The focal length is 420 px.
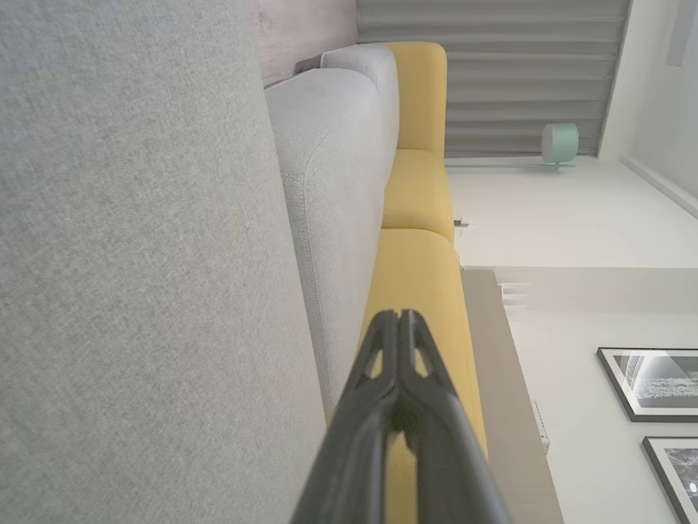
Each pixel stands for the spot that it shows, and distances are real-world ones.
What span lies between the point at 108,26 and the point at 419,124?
9.242 feet

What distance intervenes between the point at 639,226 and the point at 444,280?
1.745m

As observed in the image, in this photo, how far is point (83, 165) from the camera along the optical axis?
6.60 inches

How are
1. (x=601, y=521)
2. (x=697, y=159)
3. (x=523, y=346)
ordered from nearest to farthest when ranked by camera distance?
(x=601, y=521) < (x=523, y=346) < (x=697, y=159)

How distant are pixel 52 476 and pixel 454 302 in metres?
1.272

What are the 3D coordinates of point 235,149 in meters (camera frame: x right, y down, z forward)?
(-0.076, -0.075, 0.297)

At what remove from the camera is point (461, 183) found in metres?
3.178

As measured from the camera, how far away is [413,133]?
2842 millimetres

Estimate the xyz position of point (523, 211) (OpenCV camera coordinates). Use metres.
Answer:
(1.136, -0.330, 2.660)

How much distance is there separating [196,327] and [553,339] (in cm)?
201.5

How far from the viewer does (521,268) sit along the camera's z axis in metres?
2.059

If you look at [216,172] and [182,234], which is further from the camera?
[216,172]

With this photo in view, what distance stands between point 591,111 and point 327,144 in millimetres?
3571

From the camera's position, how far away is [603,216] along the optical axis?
252.7 centimetres

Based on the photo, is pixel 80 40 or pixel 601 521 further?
pixel 601 521

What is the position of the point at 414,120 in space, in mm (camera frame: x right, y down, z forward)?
(436, -938, 2816)

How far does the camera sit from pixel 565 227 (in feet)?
7.946

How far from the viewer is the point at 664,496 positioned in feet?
3.905

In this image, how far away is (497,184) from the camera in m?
3.116

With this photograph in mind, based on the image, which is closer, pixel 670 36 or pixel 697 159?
pixel 697 159

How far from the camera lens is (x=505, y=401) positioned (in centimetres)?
132.4

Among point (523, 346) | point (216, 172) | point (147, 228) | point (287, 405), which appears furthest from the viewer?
point (523, 346)

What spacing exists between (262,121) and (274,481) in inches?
11.70
